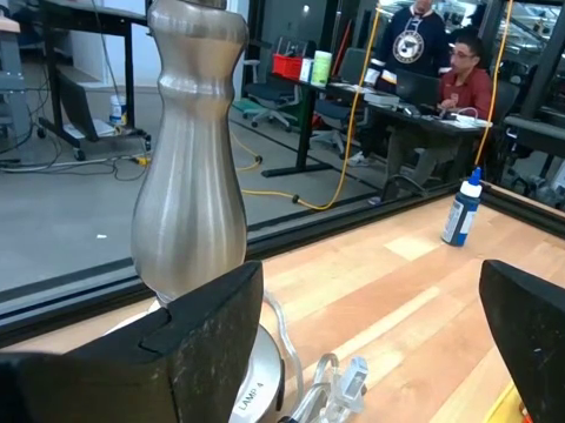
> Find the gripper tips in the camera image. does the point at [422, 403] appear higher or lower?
Lower
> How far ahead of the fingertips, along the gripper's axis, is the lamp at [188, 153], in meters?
0.063 meters
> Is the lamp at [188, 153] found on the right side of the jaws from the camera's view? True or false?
False
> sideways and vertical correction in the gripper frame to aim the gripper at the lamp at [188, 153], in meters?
Left: 0.074 meters / up: 0.025 meters
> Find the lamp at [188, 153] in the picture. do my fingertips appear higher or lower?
Lower
